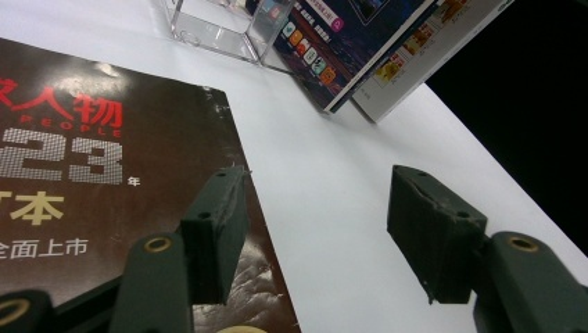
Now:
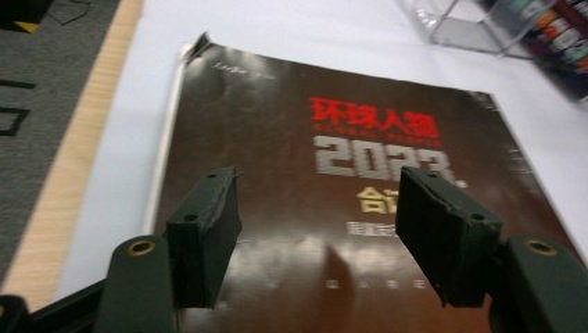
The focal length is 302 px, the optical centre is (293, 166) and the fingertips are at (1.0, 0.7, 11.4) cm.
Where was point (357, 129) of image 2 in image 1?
out of view
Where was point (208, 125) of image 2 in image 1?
out of view
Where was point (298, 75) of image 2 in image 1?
out of view
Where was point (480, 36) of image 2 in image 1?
[238, 44]
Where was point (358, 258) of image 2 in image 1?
out of view
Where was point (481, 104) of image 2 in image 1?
[206, 100]
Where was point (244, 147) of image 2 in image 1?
out of view
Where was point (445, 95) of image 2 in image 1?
[155, 83]
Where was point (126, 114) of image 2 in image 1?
out of view
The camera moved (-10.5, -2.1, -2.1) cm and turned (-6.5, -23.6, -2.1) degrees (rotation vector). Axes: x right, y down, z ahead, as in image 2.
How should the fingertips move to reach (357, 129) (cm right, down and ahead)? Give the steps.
Match in image 1: out of view, so can't triangulate
Depth ≈ 16.7 cm
Right of the camera = (x - centre x) · depth / focal length = (357 - 293) · 16.7 / 302 = 3.5 cm
Down from the camera = (y - centre y) · depth / focal length = (129 - 166) · 16.7 / 302 = -2.0 cm
Offset = (right, down, depth) - fingertips = (3.5, -2.0, 16.7) - (1.0, 0.7, 11.4) = (2.5, -2.7, 5.3) cm
Between the fingers? no
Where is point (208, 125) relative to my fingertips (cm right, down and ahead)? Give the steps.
Match in image 1: out of view, so can't triangulate
Depth ≈ 14.3 cm
Right of the camera = (x - centre x) · depth / focal length = (208 - 293) · 14.3 / 302 = -4.0 cm
Down from the camera = (y - centre y) · depth / focal length = (125 - 166) · 14.3 / 302 = -1.9 cm
Offset = (right, down, depth) - fingertips = (-4.0, -1.9, 14.3) - (1.0, 0.7, 11.4) = (-5.0, -2.6, 2.9) cm
Between the fingers? no
